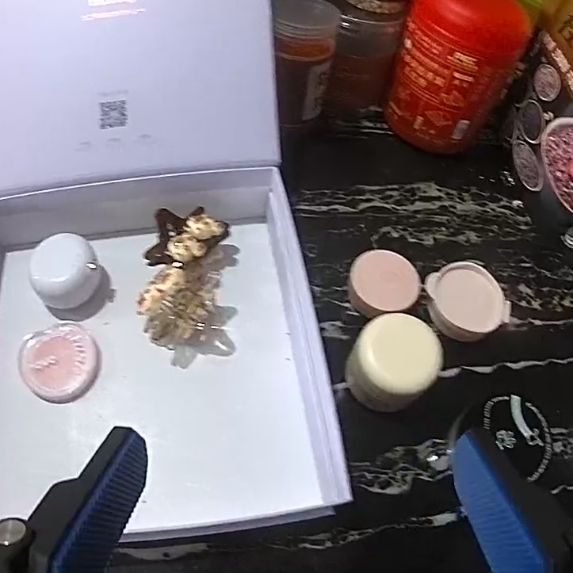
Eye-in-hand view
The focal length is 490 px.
<question>Which item needs only a narrow doorway for the arm to carry it through, the white round jar seen at (65, 270) or the red canister?</question>
<answer>The white round jar.</answer>
<question>Pushed sideways the long way to the frame's border, which border does the black round compact seen at (517, 433) hit, left or right?</question>
<answer>Left.</answer>
<question>Where should a highlight box go to cover the pink lidded cup, left or right?</question>
<answer>Right.</answer>
<question>Which of the red canister or the white round jar seen at (65, 270) would a compact lightbox less easily hold for photographing?</question>
<answer>The red canister.</answer>
<question>Which way would you flick the pink round compact seen at (59, 363), right or left from the camera's view, to widen its gap to the pink lidded cup?</question>
<answer>Left.</answer>
<question>After an up-down flip of the picture, where would the pink round compact seen at (59, 363) sit relative to the black round compact seen at (517, 433): left or right?</question>
<answer>Left.</answer>
